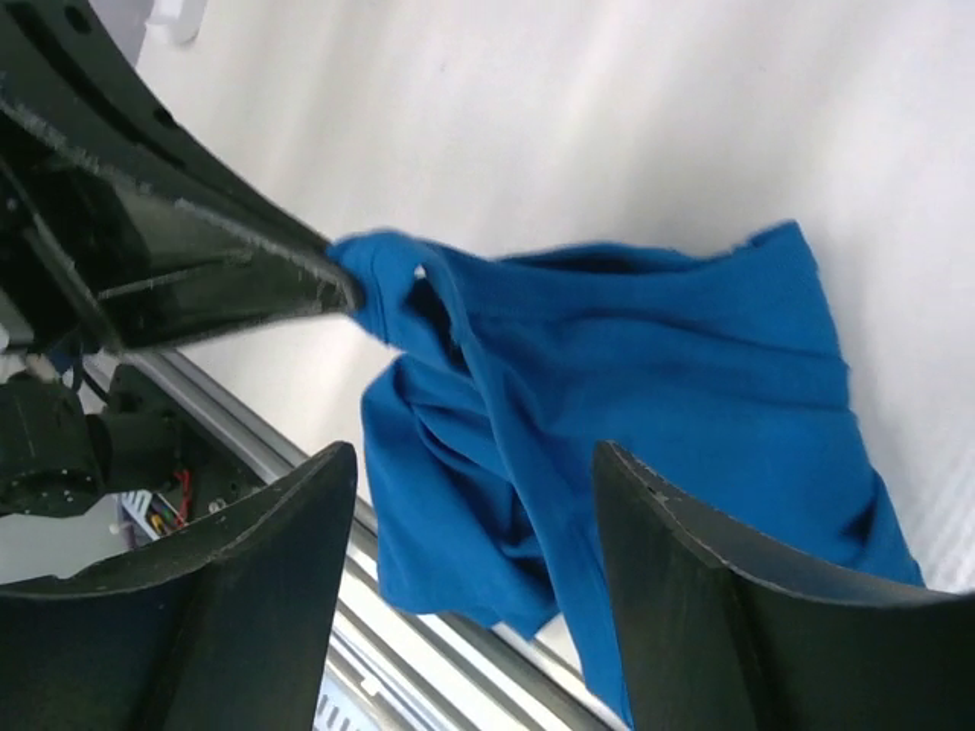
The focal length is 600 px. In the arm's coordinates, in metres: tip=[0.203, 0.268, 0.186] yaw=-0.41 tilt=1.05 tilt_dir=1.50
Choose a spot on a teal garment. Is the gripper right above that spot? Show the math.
Teal garment: at (703, 364)
Where the gripper would land: (652, 437)
Gap right in the picture ~ 0.031 m
Gap up in the picture ~ 0.033 m
Picture right, in the arm's axes = (cos(yaw), sin(yaw)) = (cos(-0.41), sin(-0.41)) = (0.917, -0.399)
Picture up, in the arm's axes = (-sin(yaw), cos(yaw)) = (0.399, 0.917)
Move = gap right * picture right + gap up * picture up = 0.031 * (0.917, -0.399) + 0.033 * (0.399, 0.917) = (0.042, 0.018) m
Goal = tip + move = (0.203, 0.268) + (0.042, 0.018) = (0.245, 0.286) m
Distance to move = sqrt(0.042**2 + 0.018**2) = 0.046 m
Lined up (within 0.02 m)? 0.046 >= 0.02, so no
